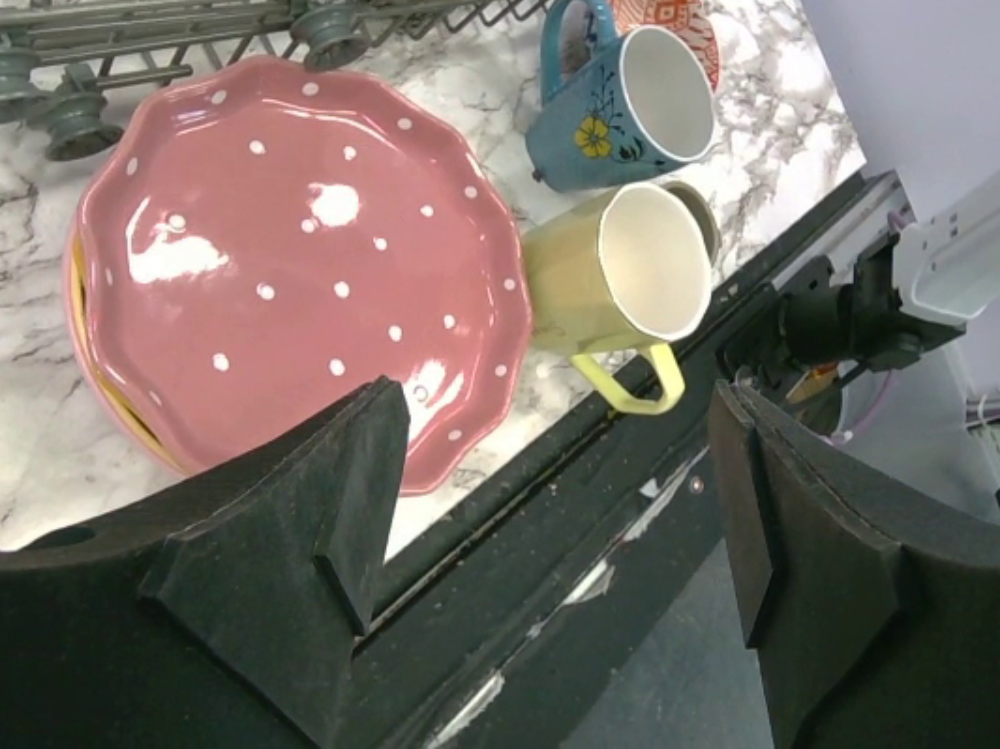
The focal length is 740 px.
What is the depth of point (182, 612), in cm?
6.7
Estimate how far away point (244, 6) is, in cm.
29.7
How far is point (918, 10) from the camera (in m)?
0.742
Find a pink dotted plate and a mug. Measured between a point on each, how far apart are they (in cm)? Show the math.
Pink dotted plate: pixel (297, 241), depth ≈ 31.8 cm
Mug: pixel (631, 265), depth ≈ 39.4 cm
Gap across the image ≈ 14.9 cm
Depth gap = 39.4 - 31.8 = 7.6 cm
Straight-line distance = √(gap across the image² + depth gap²) = √(14.9² + 7.6²) = 16.7 cm
